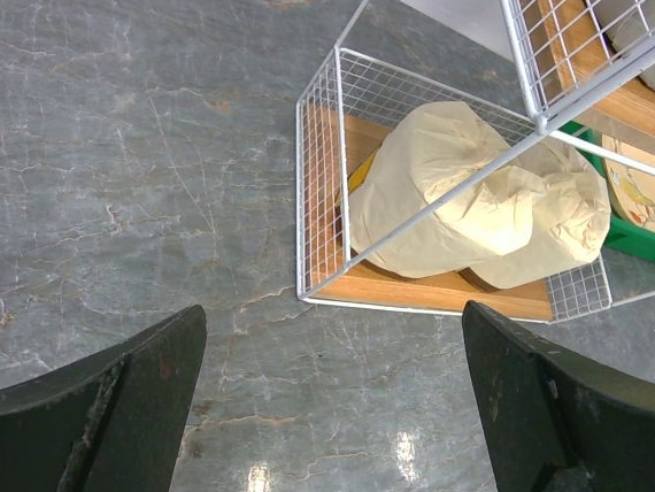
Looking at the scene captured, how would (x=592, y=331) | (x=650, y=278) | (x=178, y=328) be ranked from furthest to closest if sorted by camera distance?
1. (x=650, y=278)
2. (x=592, y=331)
3. (x=178, y=328)

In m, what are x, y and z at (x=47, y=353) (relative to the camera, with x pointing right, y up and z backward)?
(-0.173, -0.066, -0.277)

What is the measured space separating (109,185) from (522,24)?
0.935 ft

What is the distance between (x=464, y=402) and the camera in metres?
0.404

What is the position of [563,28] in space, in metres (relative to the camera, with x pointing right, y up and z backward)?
(0.092, 0.085, -0.174)

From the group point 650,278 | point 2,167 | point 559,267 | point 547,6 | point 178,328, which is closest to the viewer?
point 178,328

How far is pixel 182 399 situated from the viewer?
0.432 feet

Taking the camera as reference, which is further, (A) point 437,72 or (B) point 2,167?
(A) point 437,72

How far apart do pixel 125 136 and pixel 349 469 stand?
12.11 inches

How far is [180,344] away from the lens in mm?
132

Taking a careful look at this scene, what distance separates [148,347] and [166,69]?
0.339 m

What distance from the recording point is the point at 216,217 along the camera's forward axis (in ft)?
1.182

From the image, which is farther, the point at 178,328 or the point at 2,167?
the point at 2,167

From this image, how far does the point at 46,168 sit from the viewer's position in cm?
31.6

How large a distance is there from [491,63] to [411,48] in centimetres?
15.0

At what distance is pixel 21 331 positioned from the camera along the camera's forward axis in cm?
27.5

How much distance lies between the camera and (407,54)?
0.552m

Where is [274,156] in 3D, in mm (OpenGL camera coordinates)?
(-48, 80, -407)

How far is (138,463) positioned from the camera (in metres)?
0.106

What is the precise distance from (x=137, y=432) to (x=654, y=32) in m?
0.191

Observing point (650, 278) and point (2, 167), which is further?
point (650, 278)

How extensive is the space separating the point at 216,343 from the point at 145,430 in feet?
0.719

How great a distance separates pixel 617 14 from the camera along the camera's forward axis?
0.634 feet
